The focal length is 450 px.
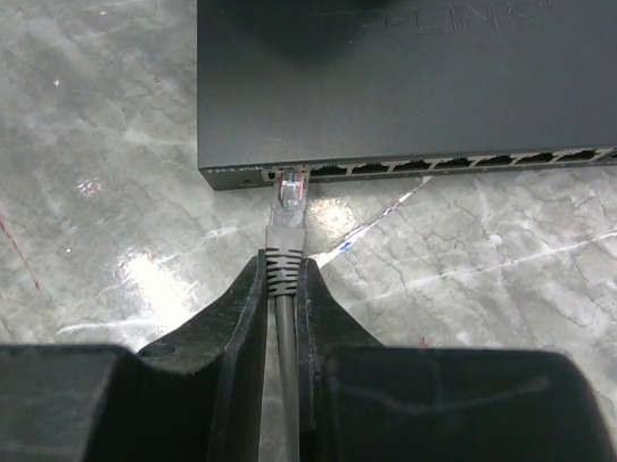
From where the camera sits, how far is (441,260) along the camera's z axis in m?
0.163

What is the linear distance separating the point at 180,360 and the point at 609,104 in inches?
6.16

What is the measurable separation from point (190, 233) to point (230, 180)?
2.6 centimetres

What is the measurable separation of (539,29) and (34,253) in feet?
0.652

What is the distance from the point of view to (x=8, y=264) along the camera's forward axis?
164 millimetres

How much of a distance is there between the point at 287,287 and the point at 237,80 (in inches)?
2.86

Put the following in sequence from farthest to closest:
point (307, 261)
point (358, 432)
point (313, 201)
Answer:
point (313, 201) → point (307, 261) → point (358, 432)

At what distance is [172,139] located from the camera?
172 mm

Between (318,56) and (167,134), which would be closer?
(318,56)

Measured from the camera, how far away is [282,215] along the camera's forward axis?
0.150 meters

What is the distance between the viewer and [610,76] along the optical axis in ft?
0.492

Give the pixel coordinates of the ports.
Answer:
(461,162)

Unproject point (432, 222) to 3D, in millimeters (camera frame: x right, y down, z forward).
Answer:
(45, -3, 166)

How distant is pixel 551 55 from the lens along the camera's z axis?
0.151 metres

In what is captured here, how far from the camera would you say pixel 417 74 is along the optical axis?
14.9 cm

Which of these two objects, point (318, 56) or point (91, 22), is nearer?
point (318, 56)

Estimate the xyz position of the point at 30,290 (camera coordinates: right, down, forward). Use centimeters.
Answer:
(-10.2, 2.2, 16.2)

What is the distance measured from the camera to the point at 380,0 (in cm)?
15.5
